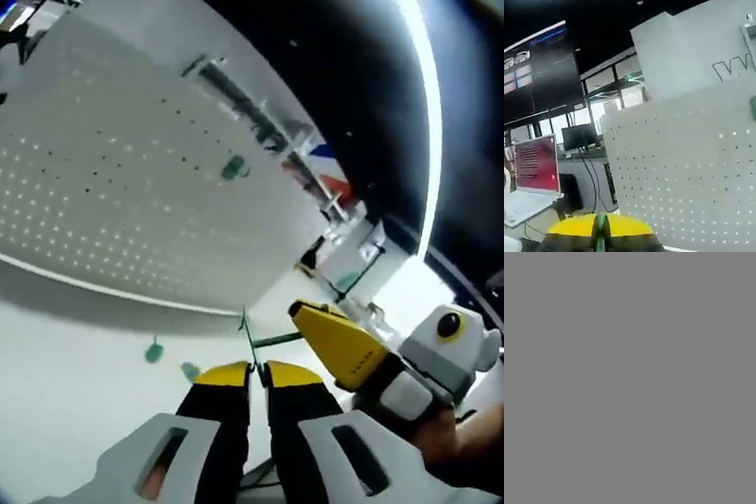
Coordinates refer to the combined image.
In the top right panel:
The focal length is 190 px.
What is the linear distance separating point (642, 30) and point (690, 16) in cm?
85.0

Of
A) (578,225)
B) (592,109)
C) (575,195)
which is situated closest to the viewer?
(578,225)

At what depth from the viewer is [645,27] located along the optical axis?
2892mm

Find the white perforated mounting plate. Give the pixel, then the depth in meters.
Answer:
(732, 173), 0.314 meters

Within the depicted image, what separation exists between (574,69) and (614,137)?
1.021 ft

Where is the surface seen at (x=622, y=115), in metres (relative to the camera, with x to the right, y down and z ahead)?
(-0.018, -0.024, 0.452)

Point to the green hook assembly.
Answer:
(601, 245)

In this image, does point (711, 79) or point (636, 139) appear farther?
point (711, 79)

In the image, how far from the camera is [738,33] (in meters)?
2.198

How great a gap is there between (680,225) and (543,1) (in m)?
2.584

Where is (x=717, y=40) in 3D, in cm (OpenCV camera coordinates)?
(131.3, -120.9, 242.0)

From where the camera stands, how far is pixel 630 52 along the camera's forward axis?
151.74 inches

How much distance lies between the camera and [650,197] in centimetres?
43.9

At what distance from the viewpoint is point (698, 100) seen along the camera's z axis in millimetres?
338

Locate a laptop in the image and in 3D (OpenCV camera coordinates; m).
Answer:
(533, 163), at (-0.418, 0.170, 0.763)

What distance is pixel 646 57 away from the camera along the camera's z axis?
116.88 inches

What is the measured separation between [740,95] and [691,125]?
0.363ft

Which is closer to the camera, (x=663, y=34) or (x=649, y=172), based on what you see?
(x=649, y=172)

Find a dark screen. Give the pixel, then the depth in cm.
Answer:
[518,91], 65.5 cm

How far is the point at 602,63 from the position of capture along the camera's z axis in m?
4.357

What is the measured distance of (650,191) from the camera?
0.435 metres
